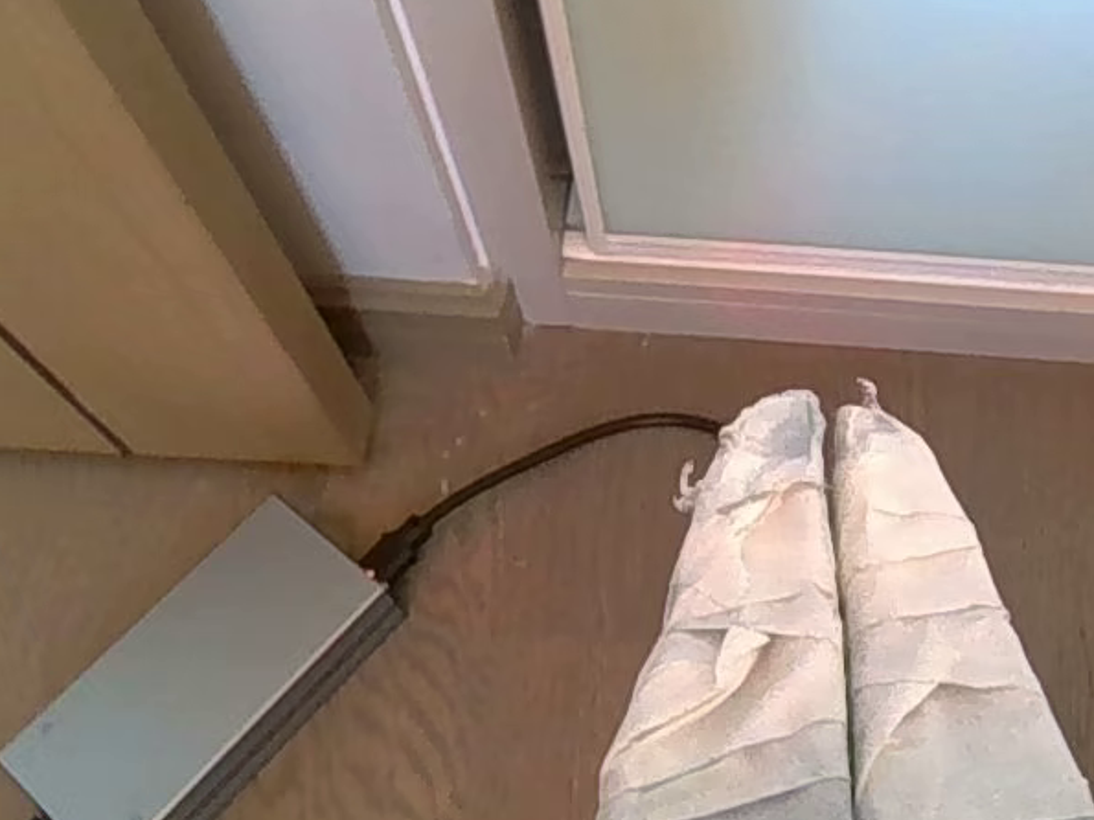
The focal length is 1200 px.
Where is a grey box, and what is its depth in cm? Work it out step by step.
Location: (190, 686)
Endpoints: (137, 622), (271, 756)
Size in pixels = √((271 - 137)² + (756 - 622)²) = 190 px
Actual size ≈ 11.3 cm
Distance from the camera = focal length × actual size / size in pixels = 1200 × 11.3 / 190 = 71.4 cm
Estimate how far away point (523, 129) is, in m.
0.664
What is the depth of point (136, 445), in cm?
76.4
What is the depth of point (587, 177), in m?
0.721
